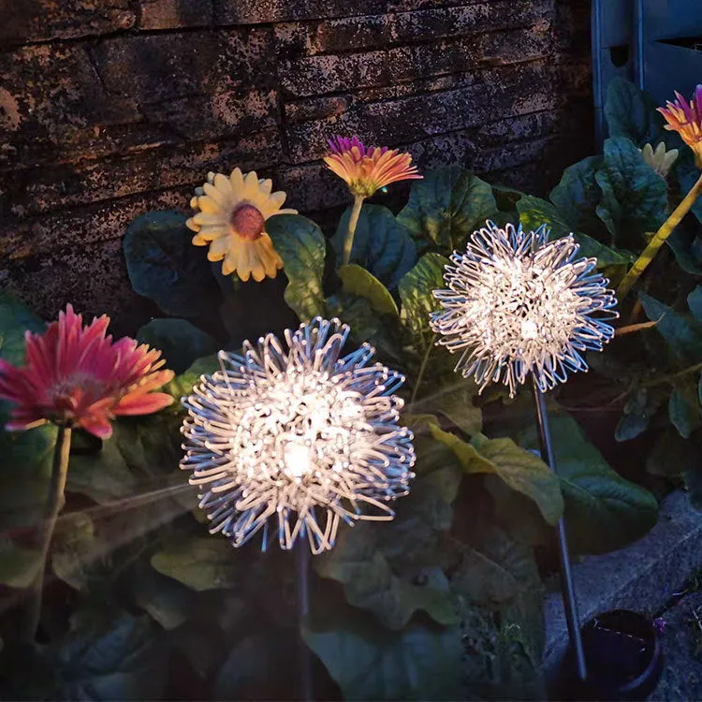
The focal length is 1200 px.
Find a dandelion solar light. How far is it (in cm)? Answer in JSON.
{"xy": [297, 437], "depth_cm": 63.7}
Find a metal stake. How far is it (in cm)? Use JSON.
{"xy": [563, 543], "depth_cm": 75.6}
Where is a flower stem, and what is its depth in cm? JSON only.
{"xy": [47, 528], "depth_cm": 66.0}
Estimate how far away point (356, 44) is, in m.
0.94
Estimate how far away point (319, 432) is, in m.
0.64
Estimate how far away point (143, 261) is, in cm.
85.7
